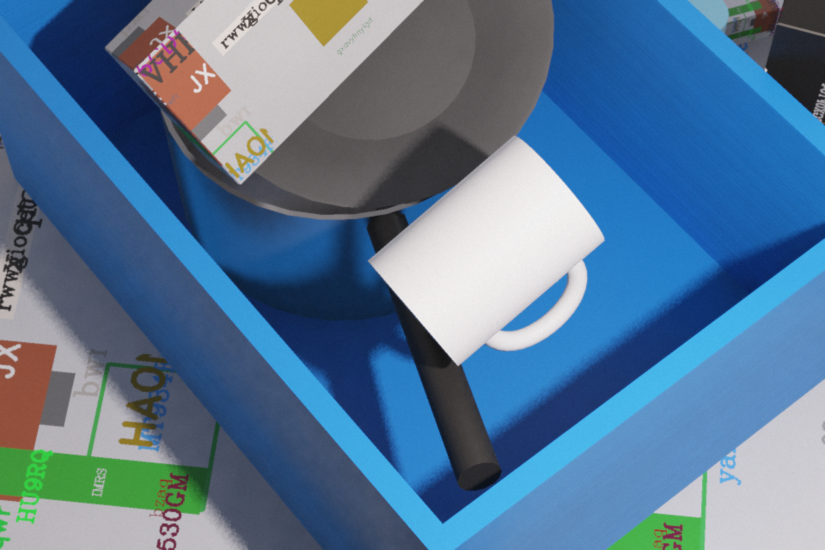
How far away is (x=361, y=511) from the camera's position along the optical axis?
939 mm

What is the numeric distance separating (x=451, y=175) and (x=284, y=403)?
0.546ft

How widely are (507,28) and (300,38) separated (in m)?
0.12

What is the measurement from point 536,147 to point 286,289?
0.19 metres

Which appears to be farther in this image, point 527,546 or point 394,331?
point 394,331

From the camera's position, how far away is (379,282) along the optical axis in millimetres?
1090

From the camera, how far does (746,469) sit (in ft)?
3.55

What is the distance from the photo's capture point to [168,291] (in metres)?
1.01

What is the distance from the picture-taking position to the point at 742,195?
3.522ft

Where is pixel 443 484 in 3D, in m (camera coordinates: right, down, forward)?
(0.017, 0.115, 1.074)

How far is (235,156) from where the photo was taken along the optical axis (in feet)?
3.31

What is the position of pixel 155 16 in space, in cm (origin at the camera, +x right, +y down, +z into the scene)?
(-12.9, -13.0, 98.4)

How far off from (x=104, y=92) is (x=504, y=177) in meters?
0.33

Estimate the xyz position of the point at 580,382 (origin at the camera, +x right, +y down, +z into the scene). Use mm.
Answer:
(95, 61, 1105)

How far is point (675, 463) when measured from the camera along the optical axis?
102.5 centimetres

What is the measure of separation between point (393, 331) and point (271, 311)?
7.1 cm

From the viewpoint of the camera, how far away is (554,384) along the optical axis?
1104 millimetres

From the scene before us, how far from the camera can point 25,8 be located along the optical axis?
1048mm

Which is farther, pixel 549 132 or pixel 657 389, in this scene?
pixel 549 132

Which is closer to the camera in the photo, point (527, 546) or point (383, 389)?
point (527, 546)

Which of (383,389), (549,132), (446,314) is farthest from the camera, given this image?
(549,132)

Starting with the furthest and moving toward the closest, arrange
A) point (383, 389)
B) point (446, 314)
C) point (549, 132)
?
point (549, 132) → point (383, 389) → point (446, 314)

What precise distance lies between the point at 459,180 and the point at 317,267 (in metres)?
0.10
